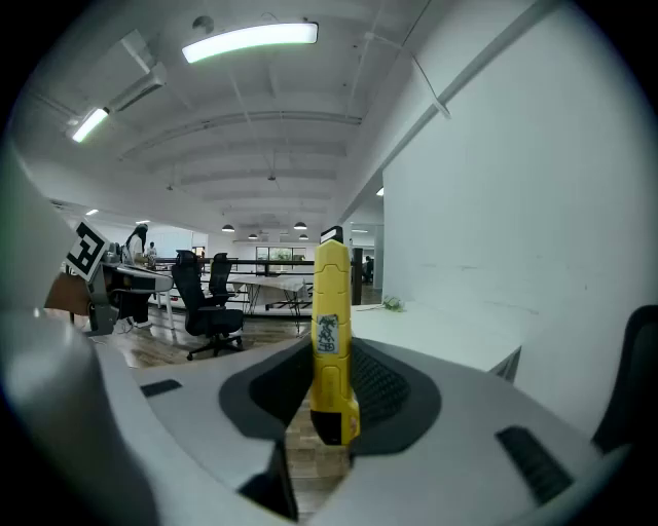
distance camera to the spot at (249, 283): 208 cm
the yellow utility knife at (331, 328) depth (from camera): 10 cm
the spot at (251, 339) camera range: 186 cm
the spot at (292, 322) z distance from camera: 256 cm
